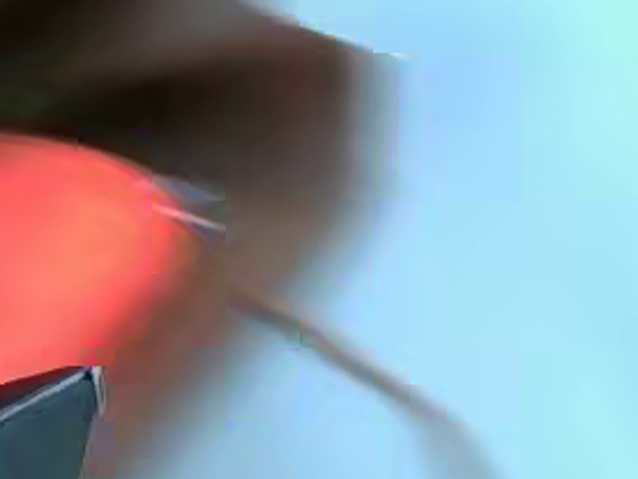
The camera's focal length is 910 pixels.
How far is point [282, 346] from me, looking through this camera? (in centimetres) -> roughly 21.3 cm
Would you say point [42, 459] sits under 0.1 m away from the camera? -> yes
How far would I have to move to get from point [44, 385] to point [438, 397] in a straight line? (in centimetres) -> roughly 11.4 cm
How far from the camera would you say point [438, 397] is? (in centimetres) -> roughly 18.9 cm
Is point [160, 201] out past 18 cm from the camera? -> yes
